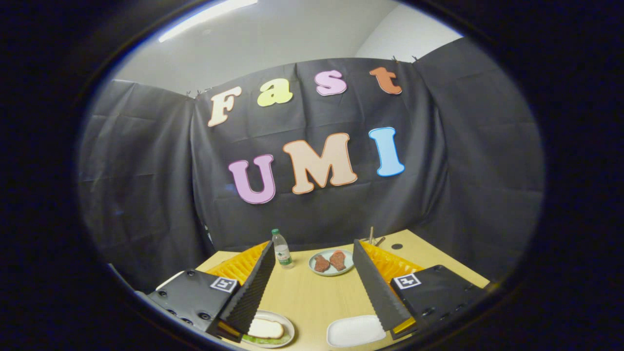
1. Work out how far the pale bluish plate at pixel (331, 270) is from the camera's viewpoint. Round it. Spell it out.
fifty-eight centimetres
2. Work out how far the spot at pixel (430, 239) is from the camera's viewpoint. Round it. Spell it out.
eighty-five centimetres
3. Work out how far the spot at pixel (224, 110) is from the camera's viewpoint. Round it. Spell it out.
ninety-two centimetres
